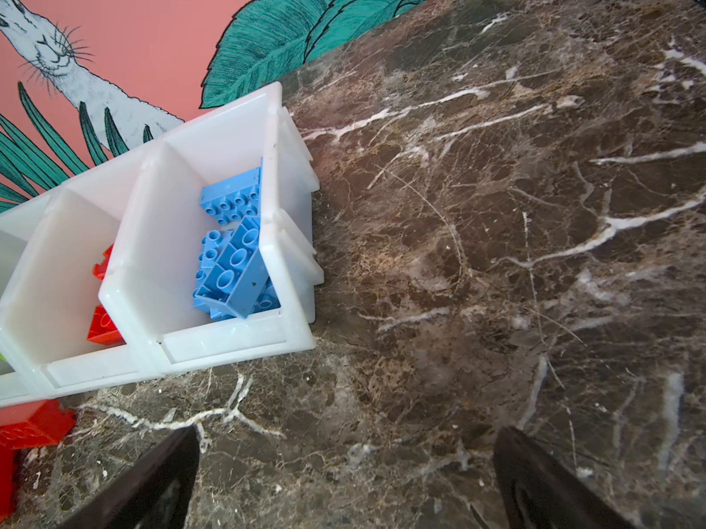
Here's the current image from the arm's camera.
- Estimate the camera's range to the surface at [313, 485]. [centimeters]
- ~17.2 centimeters
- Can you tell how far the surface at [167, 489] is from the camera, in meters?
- ~0.075 meters
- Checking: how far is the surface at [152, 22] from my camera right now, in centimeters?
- ~36.0 centimeters
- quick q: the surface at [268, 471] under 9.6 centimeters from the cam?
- no
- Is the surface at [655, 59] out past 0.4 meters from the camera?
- no
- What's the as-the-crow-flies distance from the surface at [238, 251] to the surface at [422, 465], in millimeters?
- ~162 millimeters
